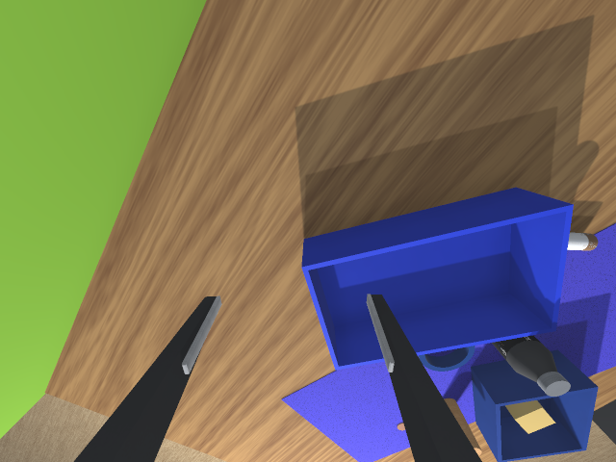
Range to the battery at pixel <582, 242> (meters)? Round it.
Around 0.36 meters.
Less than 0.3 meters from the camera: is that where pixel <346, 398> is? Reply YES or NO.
NO.
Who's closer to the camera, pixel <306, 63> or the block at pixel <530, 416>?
Pixel <306, 63>.
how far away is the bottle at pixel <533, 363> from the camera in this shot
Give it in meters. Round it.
Around 0.34 meters.
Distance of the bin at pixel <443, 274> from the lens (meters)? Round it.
Around 0.41 meters.
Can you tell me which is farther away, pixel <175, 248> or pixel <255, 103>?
Pixel <175, 248>.
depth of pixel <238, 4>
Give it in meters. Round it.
Around 0.28 meters.
